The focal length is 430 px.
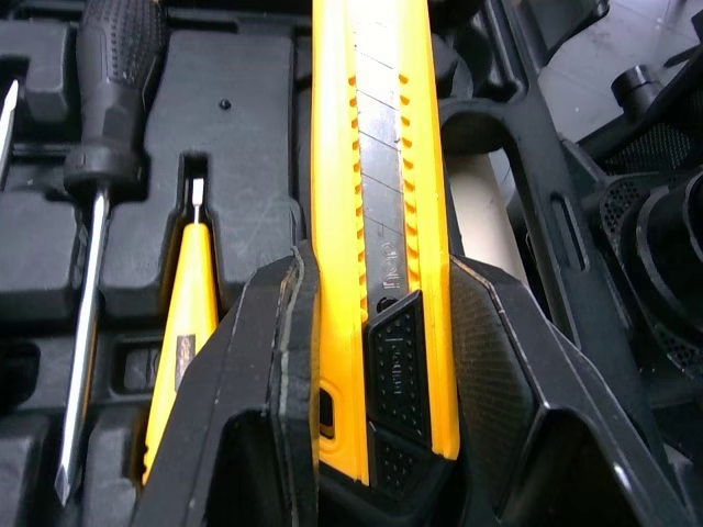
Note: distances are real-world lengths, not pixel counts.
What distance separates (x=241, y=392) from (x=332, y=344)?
0.03 m

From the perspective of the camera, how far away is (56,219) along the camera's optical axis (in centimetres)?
11.4

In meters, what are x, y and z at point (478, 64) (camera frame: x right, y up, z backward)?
(0.048, 0.075, -0.163)

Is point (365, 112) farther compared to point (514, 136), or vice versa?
point (514, 136)

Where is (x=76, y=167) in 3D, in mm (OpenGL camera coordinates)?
(-77, 27, -120)

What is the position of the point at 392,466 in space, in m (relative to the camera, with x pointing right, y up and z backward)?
(0.008, -0.042, -0.088)

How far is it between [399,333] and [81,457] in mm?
77

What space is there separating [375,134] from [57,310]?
9.0cm

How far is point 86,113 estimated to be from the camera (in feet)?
0.42

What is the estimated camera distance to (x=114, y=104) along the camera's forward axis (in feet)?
0.43

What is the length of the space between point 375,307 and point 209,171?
0.222 feet

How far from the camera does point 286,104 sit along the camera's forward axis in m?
0.14

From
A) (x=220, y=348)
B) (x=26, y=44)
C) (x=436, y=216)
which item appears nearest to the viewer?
(x=220, y=348)

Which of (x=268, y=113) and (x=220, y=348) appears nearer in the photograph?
(x=220, y=348)

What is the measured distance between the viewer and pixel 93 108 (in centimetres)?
12.9

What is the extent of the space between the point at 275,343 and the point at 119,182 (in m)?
0.09

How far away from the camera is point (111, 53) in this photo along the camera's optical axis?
0.14 metres

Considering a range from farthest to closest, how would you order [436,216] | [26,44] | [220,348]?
[26,44] > [436,216] > [220,348]

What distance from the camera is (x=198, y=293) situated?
0.367 ft

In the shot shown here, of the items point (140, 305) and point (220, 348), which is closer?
point (220, 348)

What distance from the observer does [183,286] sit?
0.11 meters

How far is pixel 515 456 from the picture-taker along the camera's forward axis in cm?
6.2

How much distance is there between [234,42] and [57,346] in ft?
0.36
